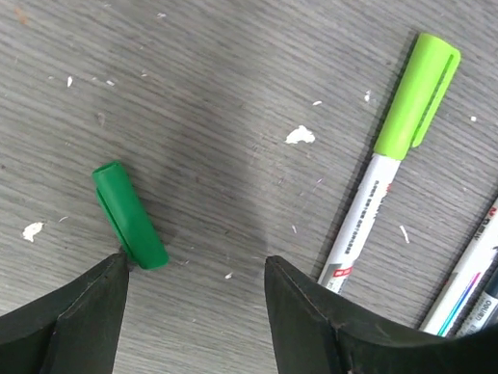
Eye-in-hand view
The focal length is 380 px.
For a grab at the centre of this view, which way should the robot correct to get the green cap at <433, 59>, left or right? right
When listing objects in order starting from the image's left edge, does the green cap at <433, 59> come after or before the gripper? after
